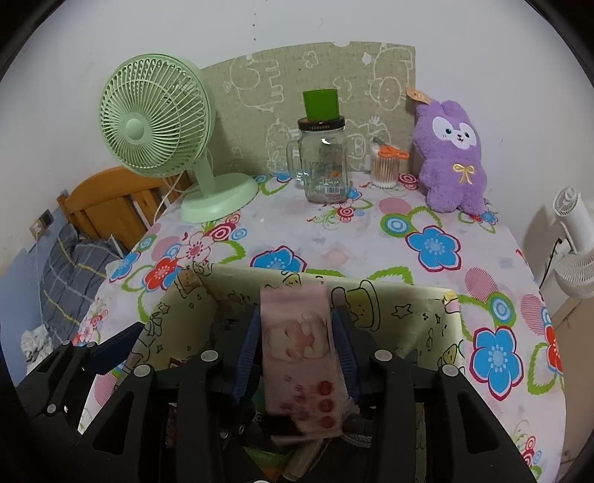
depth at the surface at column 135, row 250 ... 37.5 centimetres.
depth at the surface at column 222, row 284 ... 16.1 centimetres.
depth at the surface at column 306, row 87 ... 35.7 centimetres.
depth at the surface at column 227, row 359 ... 7.7 centimetres.
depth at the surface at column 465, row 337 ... 17.5 centimetres.
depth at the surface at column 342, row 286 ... 13.4 centimetres.
